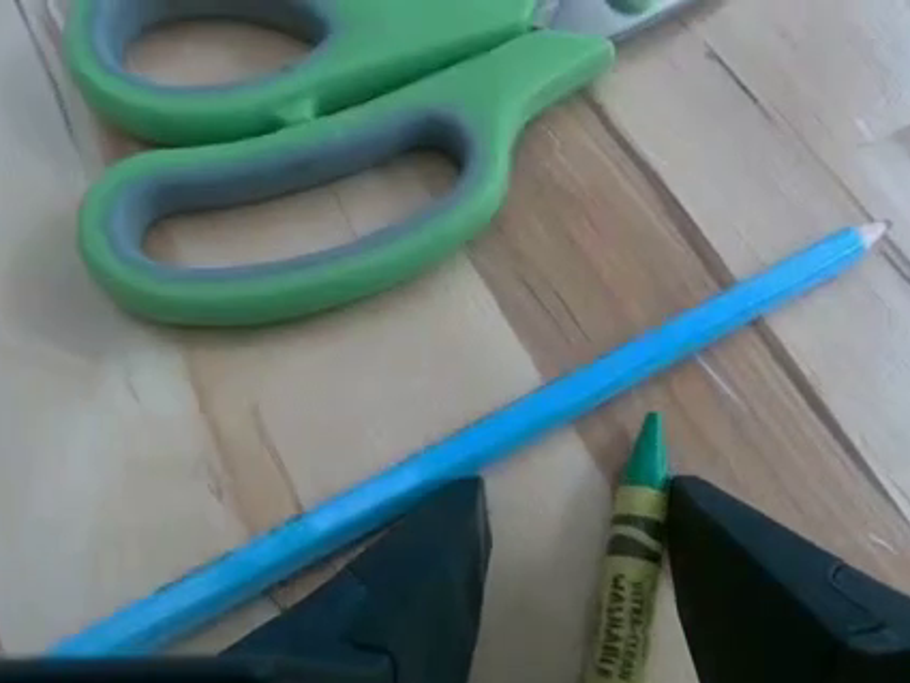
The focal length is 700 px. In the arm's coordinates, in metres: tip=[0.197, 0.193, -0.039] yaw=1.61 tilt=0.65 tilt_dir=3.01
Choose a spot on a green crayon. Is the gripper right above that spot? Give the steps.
Green crayon: at (622, 579)
Going straight down, the gripper lands at: (570, 506)
Gap right in the picture ≈ 0.004 m
Gap up in the picture ≈ -0.012 m
Picture right, in the arm's axes = (cos(yaw), sin(yaw)) = (cos(1.61), sin(1.61)) = (-0.039, 0.999)
Picture up, in the arm's axes = (-sin(yaw), cos(yaw)) = (-0.999, -0.039)
Move = gap right × picture right + gap up × picture up = 0.004 × (-0.039, 0.999) + (-0.012) × (-0.999, -0.039) = (0.012, 0.004) m
New position = tip + move = (0.197, 0.193) + (0.012, 0.004) = (0.209, 0.197) m
Distance to move = √(0.012² + 0.004²) = 0.013 m
Lined up (within 0.02 m)? 0.013 < 0.02, so yes
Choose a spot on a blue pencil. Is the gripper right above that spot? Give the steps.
Blue pencil: at (512, 418)
Going straight down, the gripper lands at: (570, 506)
Gap right in the picture ≈ -0.011 m
Gap up in the picture ≈ 0.009 m
Picture right, in the arm's axes = (cos(yaw), sin(yaw)) = (cos(1.61), sin(1.61)) = (-0.039, 0.999)
Picture up, in the arm's axes = (-sin(yaw), cos(yaw)) = (-0.999, -0.039)
Move = gap right × picture right + gap up × picture up = -0.011 × (-0.039, 0.999) + 0.009 × (-0.999, -0.039) = (-0.009, -0.011) m
New position = tip + move = (0.197, 0.193) + (-0.009, -0.011) = (0.188, 0.182) m
Distance to move = √((-0.009)² + (-0.011)²) = 0.014 m
Lined up (within 0.02 m)? 0.014 < 0.02, so yes
